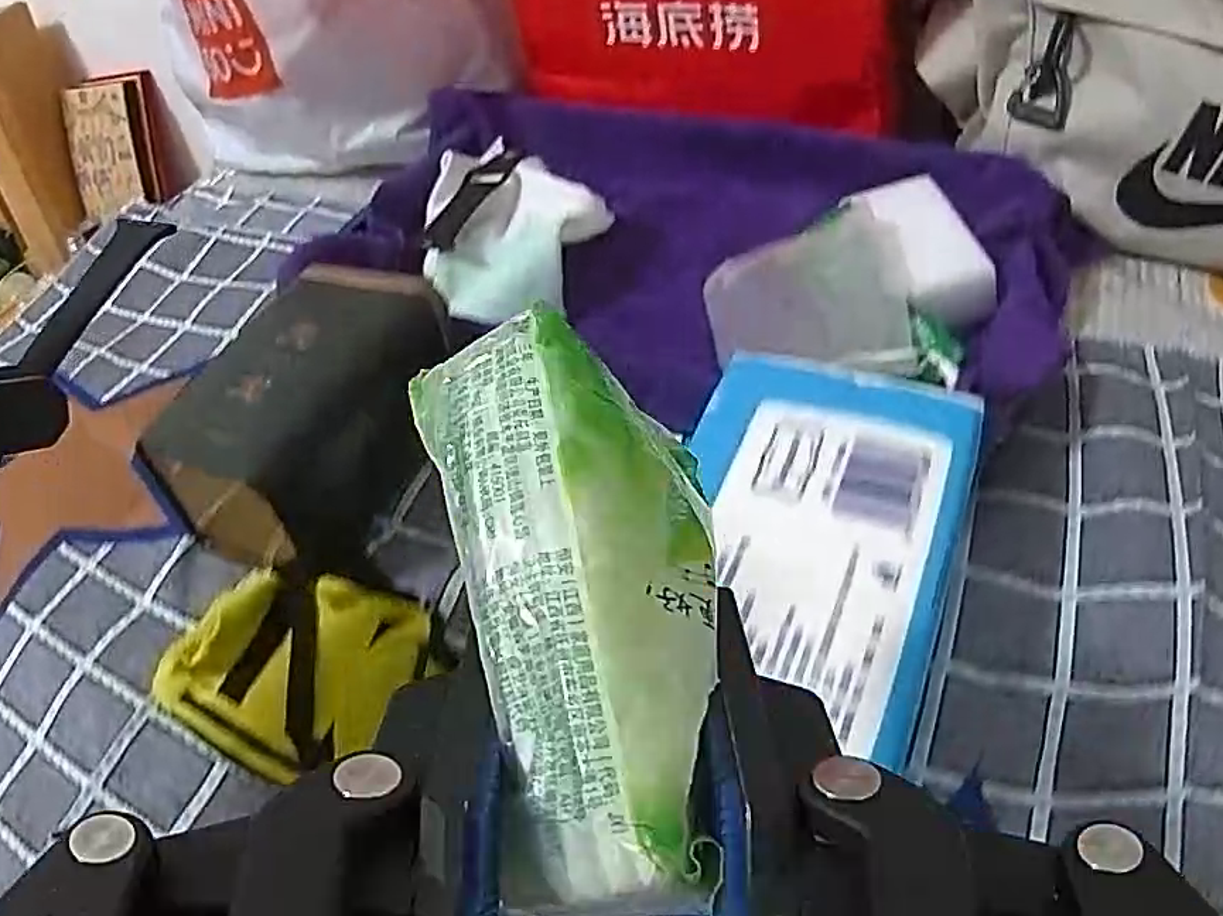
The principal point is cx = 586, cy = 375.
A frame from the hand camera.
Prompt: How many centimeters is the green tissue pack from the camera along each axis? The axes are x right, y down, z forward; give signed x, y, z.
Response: (-0.4, 1.4, 10.2)

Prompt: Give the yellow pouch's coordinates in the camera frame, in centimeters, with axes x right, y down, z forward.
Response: (-11.2, 10.9, 26.9)

